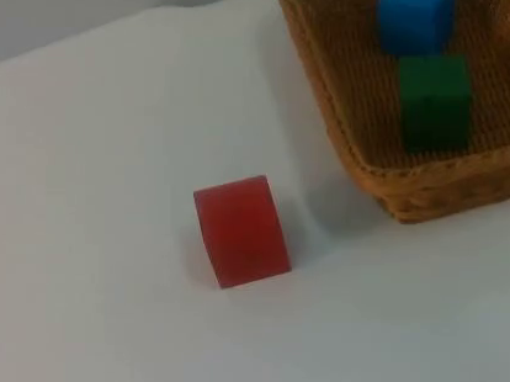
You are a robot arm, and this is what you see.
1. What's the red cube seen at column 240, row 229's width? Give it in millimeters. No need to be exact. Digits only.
49
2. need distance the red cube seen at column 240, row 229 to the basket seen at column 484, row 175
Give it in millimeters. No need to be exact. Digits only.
159
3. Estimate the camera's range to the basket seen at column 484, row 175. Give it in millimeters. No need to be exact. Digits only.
483
